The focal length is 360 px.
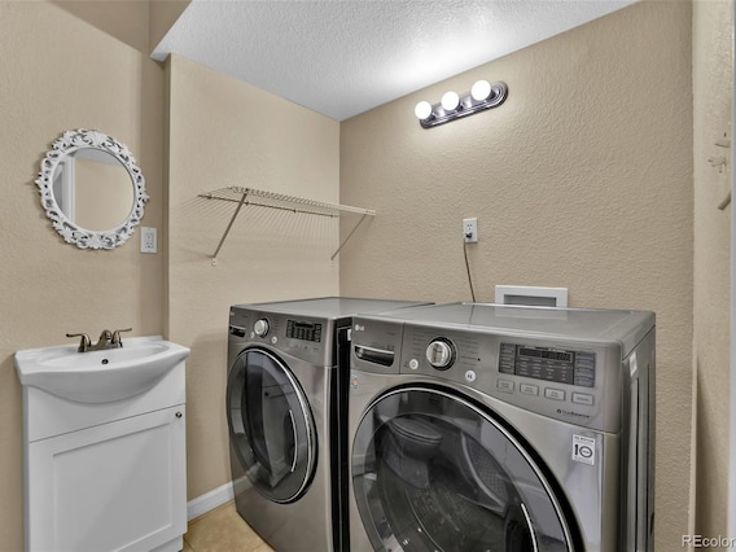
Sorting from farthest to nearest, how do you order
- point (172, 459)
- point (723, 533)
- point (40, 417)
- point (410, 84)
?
point (410, 84) → point (172, 459) → point (40, 417) → point (723, 533)

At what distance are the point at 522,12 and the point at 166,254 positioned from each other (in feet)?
6.39

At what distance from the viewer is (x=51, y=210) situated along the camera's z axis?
1452mm

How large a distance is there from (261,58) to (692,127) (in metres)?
1.88

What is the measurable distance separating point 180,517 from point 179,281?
1069 mm

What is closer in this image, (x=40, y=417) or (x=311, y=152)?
(x=40, y=417)

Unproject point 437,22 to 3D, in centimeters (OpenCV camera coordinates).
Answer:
(30, -111, 161)

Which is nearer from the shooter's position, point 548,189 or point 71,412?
point 71,412

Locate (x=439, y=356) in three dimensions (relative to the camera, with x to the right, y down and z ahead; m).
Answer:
(0.19, 0.22, 0.99)

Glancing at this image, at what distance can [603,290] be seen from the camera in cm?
157

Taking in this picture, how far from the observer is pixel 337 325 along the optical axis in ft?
4.44

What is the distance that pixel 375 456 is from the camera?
3.72 ft

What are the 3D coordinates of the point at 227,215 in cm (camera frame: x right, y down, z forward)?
(-79, -34, 199)

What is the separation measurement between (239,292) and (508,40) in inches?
73.2

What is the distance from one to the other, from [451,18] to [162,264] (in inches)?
69.9

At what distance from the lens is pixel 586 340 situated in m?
0.80

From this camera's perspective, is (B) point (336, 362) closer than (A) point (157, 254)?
Yes

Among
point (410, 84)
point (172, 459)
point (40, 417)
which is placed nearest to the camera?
point (40, 417)

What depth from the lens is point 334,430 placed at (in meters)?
1.36

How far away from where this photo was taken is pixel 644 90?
4.88ft

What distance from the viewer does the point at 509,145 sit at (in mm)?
1819

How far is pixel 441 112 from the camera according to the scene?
2.01m

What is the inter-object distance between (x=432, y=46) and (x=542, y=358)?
1.59 meters
